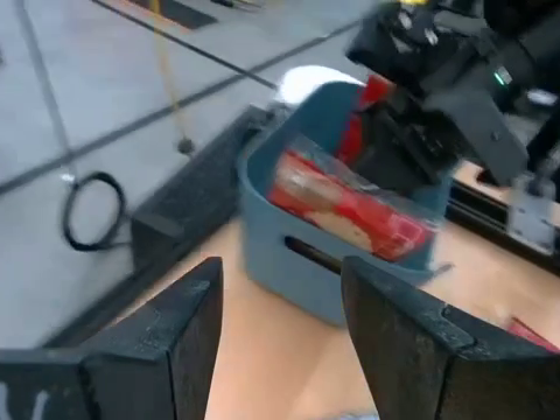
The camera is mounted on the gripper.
depth to point 467,100 = 7.5 inches
depth to point 62,44 = 87.6 inches
3D dist point 244,51 to point 467,100 = 108.4 inches
